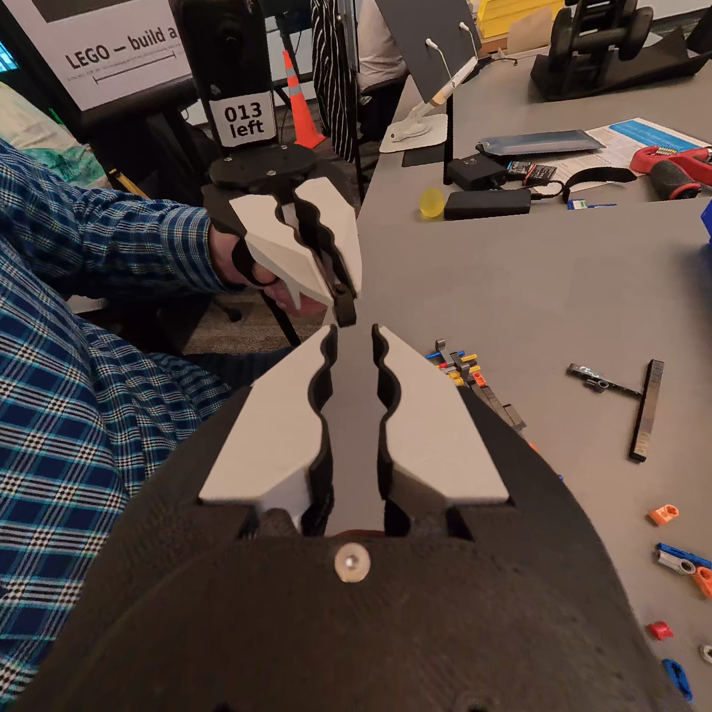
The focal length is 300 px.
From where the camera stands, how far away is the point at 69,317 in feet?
0.827

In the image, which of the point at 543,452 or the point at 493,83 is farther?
the point at 493,83

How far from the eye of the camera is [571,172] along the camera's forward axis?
0.529 meters

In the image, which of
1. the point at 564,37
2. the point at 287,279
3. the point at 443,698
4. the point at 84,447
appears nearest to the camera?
the point at 443,698

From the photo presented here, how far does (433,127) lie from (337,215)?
33.31 inches

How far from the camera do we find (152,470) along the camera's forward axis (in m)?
0.231

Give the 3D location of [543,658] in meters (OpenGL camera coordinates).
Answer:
(0.025, -0.041, -0.040)

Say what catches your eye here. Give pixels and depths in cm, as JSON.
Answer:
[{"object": "flat grey table", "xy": [539, 269], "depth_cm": 37.5}, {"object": "carpeted floor", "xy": [239, 335], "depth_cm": 147.3}, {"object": "orange traffic cone", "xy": [302, 104], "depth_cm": 285.2}]

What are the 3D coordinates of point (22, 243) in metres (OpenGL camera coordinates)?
(-0.314, 0.106, -0.281)

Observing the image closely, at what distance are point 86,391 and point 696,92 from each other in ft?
3.732

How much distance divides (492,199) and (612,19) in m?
0.660

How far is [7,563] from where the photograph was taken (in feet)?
0.496

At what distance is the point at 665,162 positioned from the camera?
0.443 meters

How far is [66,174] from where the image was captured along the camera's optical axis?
1.148 metres

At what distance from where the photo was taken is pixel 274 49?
3441 millimetres

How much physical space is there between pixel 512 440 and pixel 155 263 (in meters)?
0.365

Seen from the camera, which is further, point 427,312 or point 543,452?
point 427,312

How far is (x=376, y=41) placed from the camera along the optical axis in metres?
1.404
